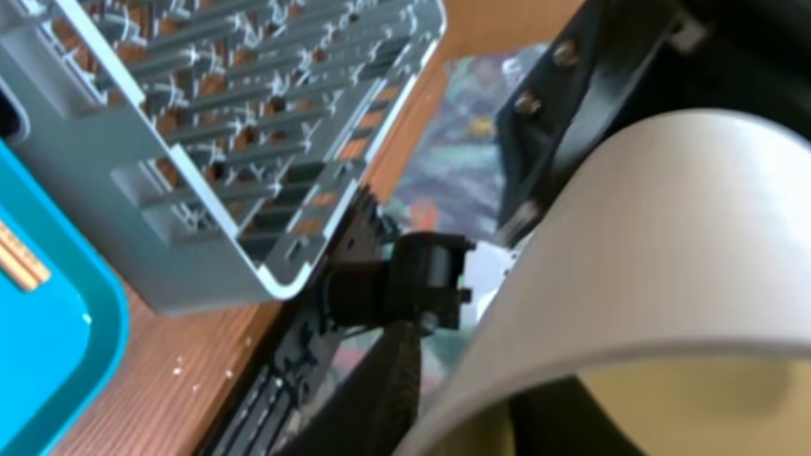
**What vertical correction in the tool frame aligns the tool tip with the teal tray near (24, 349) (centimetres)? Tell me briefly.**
Around 16 cm down, I think.

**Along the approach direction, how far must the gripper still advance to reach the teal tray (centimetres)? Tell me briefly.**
Around 15 cm to go.

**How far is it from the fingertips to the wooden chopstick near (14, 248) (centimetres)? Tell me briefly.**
Around 32 cm to the wooden chopstick near (14, 248).

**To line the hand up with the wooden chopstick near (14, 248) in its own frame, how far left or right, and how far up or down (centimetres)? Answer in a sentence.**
Shift 25 cm left and 11 cm down.

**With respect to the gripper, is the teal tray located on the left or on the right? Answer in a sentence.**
It's left for the teal tray.

